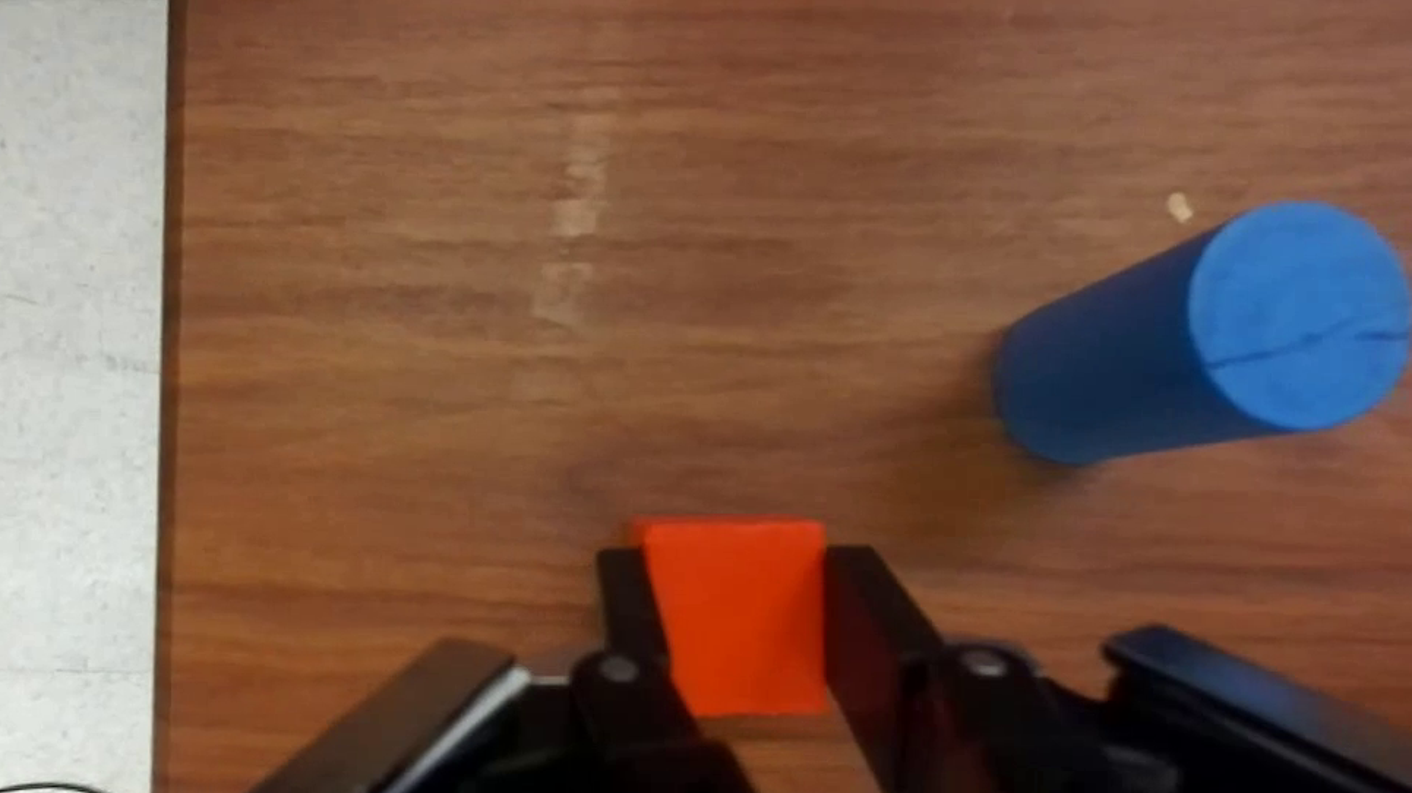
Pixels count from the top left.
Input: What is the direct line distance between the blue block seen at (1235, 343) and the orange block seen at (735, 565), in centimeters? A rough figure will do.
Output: roughly 7 cm
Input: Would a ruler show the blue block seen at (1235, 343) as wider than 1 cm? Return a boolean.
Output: true
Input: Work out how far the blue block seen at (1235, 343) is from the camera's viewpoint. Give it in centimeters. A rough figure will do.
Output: roughly 14 cm
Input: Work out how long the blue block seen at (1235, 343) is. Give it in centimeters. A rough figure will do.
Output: roughly 6 cm
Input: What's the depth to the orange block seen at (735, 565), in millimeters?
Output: roughly 167 mm
